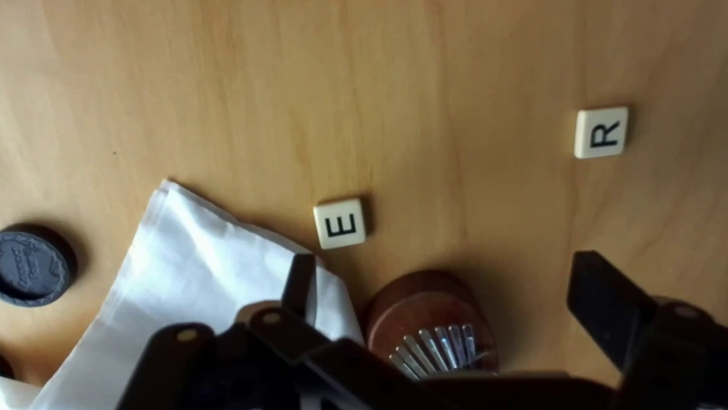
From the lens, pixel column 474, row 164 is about 18.7 centimetres away.
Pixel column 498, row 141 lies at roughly 18.5 centimetres from the camera.
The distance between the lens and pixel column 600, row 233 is 20.5 centimetres.
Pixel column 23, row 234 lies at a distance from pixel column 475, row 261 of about 17.4 centimetres.
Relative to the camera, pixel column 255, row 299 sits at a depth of 18.9 centimetres.
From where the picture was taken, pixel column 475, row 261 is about 20.2 centimetres away.
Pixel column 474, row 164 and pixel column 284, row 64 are 8.1 centimetres apart.
